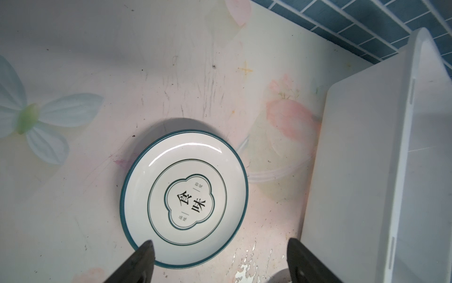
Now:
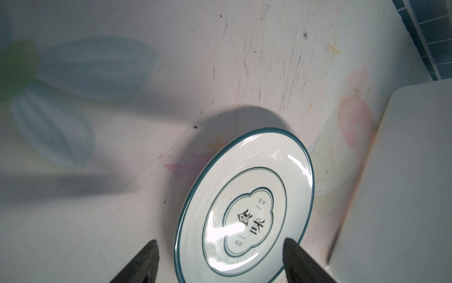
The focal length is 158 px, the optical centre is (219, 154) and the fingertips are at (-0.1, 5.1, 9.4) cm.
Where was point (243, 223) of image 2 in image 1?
[183, 202]
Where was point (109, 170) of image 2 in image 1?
[78, 166]
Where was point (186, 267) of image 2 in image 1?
[137, 235]
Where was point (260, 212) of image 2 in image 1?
[198, 193]
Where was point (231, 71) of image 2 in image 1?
[155, 98]
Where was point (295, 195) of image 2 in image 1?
[231, 180]
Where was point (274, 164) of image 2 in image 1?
[203, 156]
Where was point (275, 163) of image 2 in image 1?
[204, 155]
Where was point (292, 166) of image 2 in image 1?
[221, 157]
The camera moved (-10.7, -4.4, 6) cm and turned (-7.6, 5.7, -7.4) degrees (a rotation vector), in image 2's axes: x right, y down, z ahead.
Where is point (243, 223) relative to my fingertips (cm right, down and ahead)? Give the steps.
Same point in image 1: (183, 202)
Lens distortion: small
With the camera's turn undone = (183, 202) rotated by (7.6, -5.7, 7.4) degrees = (163, 175)
Shift in x = 163 − 243 = -80 px
Pixels from centre = 163 − 219 = -56 px
Depth = (focal length × move right − pixels from centre × move ahead) / shift = (158 × (-10.7) − (-56) × 6) / (-80) = (-1690.6 − (-336)) / (-80) = -1354.6 / (-80) = 16.9 cm
Right of the camera ≈ 2.5 cm
Down from the camera ≈ 6.8 cm
Offset = (right, down, depth) − fingertips = (2.5, 6.8, 16.9) − (-0.1, 5.1, 9.4) = (2.6, 1.7, 7.5) cm
Would closing now pinch that exact spot? no
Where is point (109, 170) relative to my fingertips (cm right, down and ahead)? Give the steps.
Same point in image 1: (78, 166)
Lens distortion: small
With the camera's turn undone = (78, 166) rotated by (7.6, -5.7, 7.4) degrees = (47, 124)
Shift in x = 47 − 109 = -62 px
Pixels from centre = 47 − 219 = -172 px
Depth = (focal length × move right − pixels from centre × move ahead) / shift = (158 × (-10.7) − (-172) × 6) / (-62) = (-1690.6 − (-1032)) / (-62) = -658.6 / (-62) = 10.6 cm
Right of the camera = (x − centre x) × depth / focal length = (109 − 219) × 10.6 / 158 = -7.4 cm
Down from the camera = (y − centre y) × depth / focal length = (170 − 154) × 10.6 / 158 = 1.1 cm
Offset = (right, down, depth) − fingertips = (-7.4, 1.1, 10.6) − (-0.1, 5.1, 9.4) = (-7.3, -4.0, 1.2) cm
Would closing now pinch that exact spot? no
